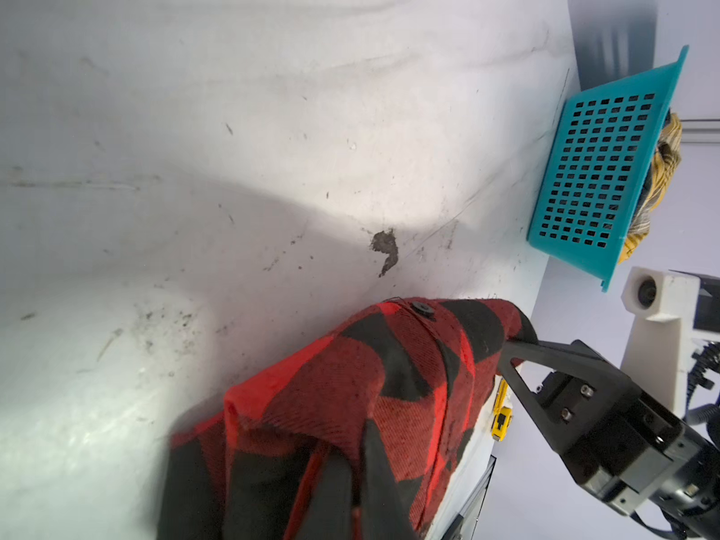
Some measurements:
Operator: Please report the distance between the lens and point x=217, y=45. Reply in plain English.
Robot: Point x=217, y=45 lies at roughly 9.1 cm from the camera.
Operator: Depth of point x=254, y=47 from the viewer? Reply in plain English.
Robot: Looking through the camera, point x=254, y=47 is about 9.9 cm away.
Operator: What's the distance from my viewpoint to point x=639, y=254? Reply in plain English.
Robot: Judging by eye, point x=639, y=254 is 60.0 cm from the camera.
